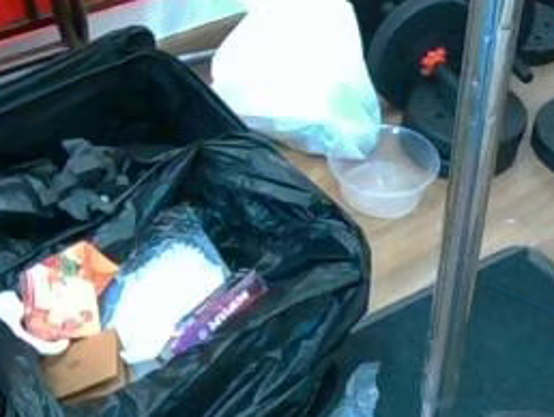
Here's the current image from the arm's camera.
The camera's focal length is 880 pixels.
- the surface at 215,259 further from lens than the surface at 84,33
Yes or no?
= no
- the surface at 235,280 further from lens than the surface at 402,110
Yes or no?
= no
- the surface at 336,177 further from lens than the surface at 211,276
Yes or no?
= yes
